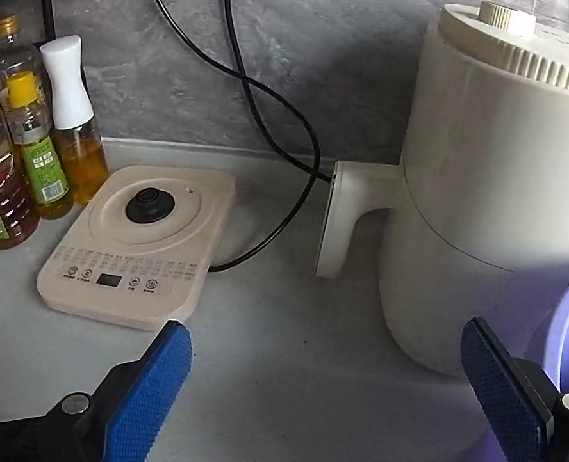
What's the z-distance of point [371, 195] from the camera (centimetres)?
Approx. 28.2 centimetres.
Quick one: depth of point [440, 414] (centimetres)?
Approx. 26.2 centimetres.
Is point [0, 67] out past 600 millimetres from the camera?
No.
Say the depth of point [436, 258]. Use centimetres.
Approx. 23.0 centimetres.
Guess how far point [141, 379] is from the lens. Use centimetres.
Approx. 8.5 centimetres.
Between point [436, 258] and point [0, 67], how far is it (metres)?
Approx. 0.487 metres.
